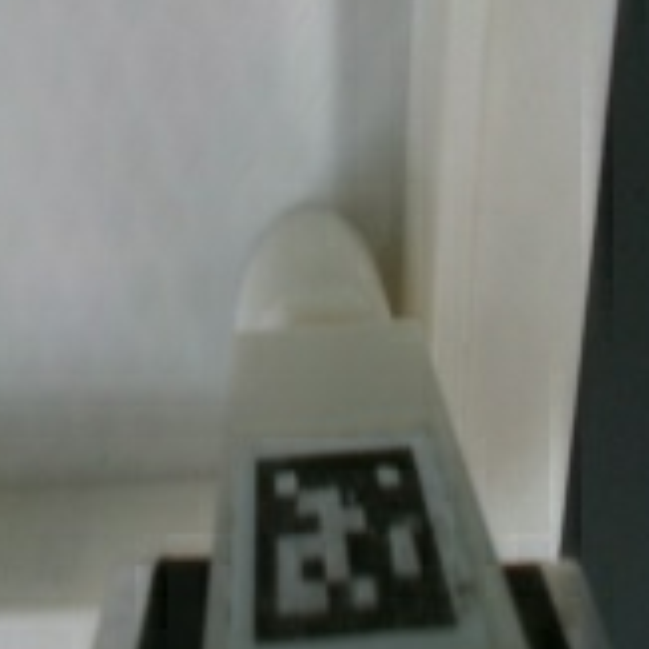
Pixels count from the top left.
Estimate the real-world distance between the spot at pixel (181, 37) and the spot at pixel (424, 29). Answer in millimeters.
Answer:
46
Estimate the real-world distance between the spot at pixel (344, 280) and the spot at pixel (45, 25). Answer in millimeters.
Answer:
63
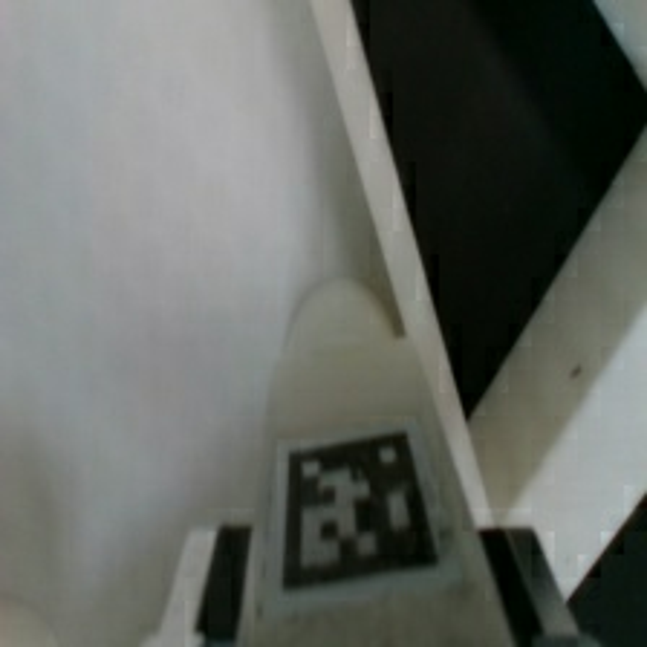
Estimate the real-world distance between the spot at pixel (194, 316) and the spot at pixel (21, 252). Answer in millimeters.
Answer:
44
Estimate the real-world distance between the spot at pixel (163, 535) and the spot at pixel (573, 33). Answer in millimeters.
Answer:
131
